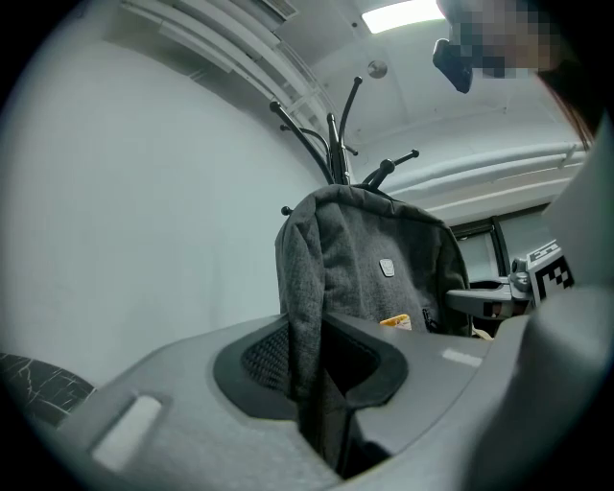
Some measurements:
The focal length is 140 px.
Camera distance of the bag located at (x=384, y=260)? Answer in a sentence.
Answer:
Measured from the camera, the bag located at (x=384, y=260) is 15.2 cm away.
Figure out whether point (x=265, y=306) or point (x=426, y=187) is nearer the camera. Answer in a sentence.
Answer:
Of point (x=426, y=187) and point (x=265, y=306), the lower depth value goes to point (x=265, y=306).
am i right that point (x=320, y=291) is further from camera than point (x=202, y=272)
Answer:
No.
